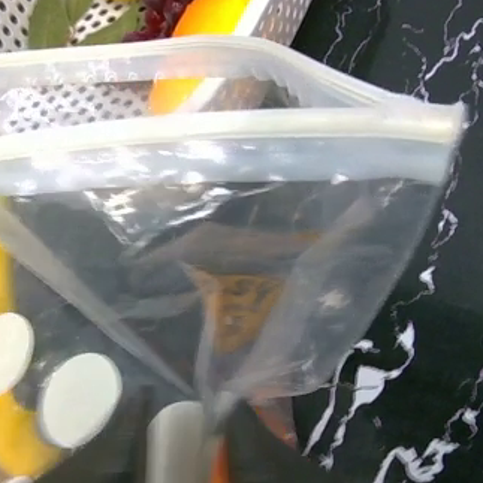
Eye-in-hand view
> The orange-yellow fruit at column 214, row 12 is on the left or the right of the end effector? Format: JSON
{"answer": "right"}
> Looking down the gripper's axis, how far ahead of the tips is the orange-yellow fruit at column 214, row 12, in mm? Format: JSON
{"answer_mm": 250}
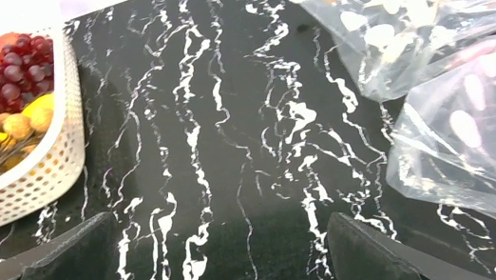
> The white basket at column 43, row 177 is on the left or the right of the end effector? Format: JSON
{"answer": "left"}
> Looking down the gripper's axis, how far ahead of the tips is the white basket, in mm? Format: JSON
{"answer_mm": 164}
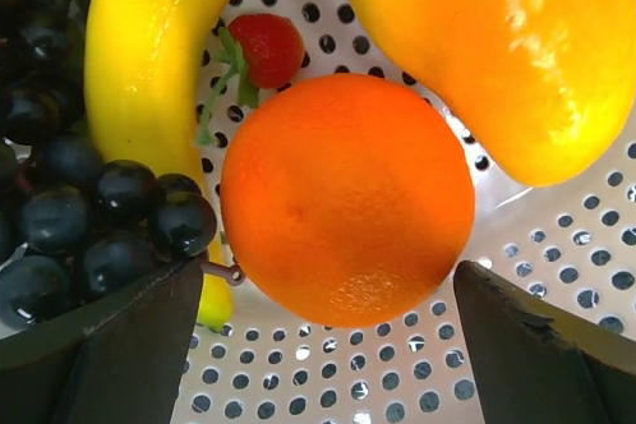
> The white basket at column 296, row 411 is on the left or the right of the end effector? Format: JSON
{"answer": "left"}
> Looking down the gripper's axis, how far ahead of the tips is the banana at column 151, row 21, in mm? Format: JSON
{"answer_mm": 48}
